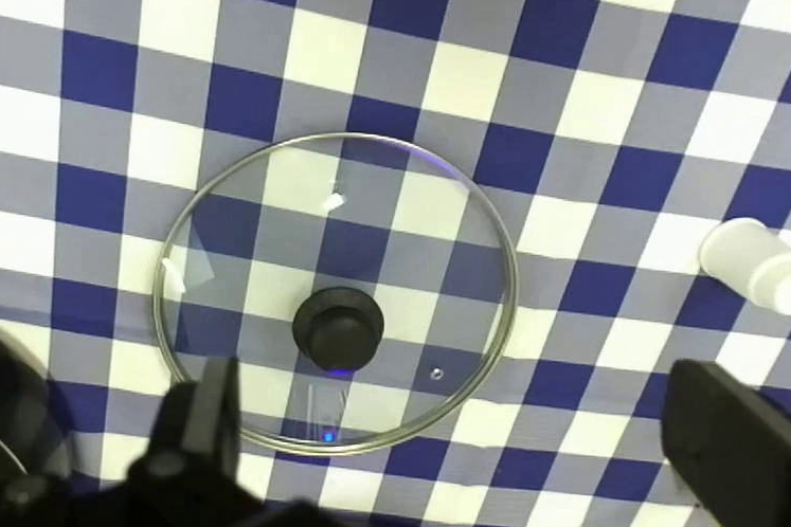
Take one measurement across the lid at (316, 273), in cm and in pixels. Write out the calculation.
True size ≈ 24.4 cm
Endpoints: (207, 183), (466, 397)
Size in the image = sqrt((466 - 207)^2 + (397 - 183)^2) = 336 px
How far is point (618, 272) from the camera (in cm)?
53.1
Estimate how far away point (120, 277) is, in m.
0.52
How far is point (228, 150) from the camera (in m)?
0.48
